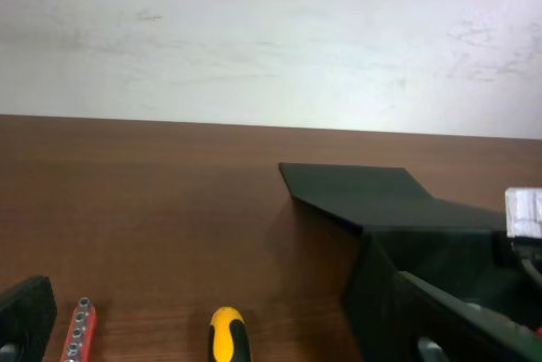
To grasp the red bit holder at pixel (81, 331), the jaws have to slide left.
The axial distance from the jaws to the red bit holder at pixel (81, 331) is 10.1 cm.
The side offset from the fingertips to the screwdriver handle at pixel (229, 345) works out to 0.5 cm right.
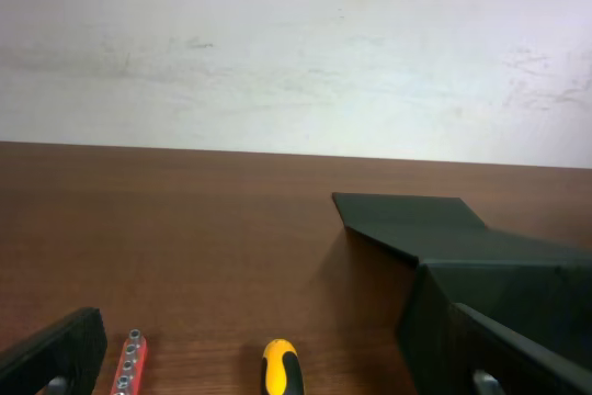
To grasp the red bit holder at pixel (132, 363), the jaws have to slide left.
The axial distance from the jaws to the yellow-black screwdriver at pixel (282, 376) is 8.8 cm.
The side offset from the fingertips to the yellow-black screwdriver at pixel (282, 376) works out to 0.5 cm right.
